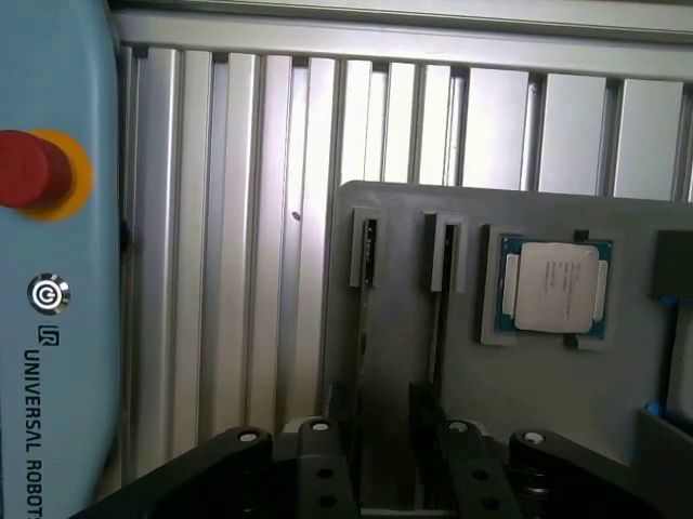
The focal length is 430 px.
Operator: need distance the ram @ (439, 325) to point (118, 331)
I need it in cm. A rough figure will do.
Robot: 15cm
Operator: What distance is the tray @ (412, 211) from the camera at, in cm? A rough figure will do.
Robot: 21cm
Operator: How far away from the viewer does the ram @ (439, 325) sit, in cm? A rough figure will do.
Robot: 20cm
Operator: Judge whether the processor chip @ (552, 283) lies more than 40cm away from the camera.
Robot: no
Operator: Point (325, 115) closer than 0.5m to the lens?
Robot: yes
